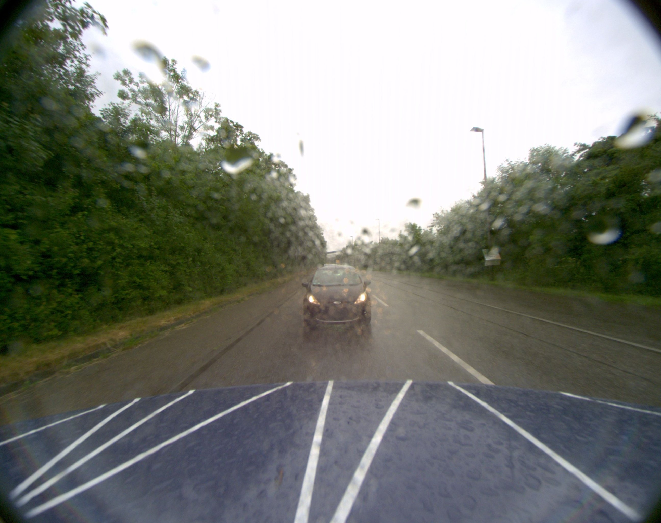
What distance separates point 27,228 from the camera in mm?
4211

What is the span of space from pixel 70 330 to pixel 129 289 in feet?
5.27

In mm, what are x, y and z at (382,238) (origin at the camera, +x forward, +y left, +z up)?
(55125, -12049, 6017)

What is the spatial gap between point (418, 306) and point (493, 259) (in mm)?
9336

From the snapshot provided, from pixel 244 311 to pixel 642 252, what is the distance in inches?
550

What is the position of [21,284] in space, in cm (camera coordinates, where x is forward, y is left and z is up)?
(414, 553, -37)

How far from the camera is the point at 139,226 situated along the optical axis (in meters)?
7.02

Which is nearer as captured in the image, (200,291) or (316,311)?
(316,311)

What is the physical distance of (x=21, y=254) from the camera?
12.0ft

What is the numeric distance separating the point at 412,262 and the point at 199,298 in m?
25.2

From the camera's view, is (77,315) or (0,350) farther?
(77,315)

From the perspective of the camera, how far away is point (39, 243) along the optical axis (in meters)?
4.27

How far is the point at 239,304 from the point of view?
10.1 meters

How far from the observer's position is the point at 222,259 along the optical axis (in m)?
11.4

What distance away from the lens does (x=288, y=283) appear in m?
19.8

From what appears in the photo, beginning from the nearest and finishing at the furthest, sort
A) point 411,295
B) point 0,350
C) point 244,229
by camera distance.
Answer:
point 0,350 < point 411,295 < point 244,229

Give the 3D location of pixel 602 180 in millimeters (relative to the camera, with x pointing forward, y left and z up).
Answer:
(10006, -11663, 3571)

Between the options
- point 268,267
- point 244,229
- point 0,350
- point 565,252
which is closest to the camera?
point 0,350

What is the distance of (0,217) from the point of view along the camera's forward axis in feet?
12.4

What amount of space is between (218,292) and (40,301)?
20.3ft

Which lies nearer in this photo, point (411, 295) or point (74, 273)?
point (74, 273)

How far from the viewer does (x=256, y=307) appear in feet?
29.1

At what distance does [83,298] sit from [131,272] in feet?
3.89
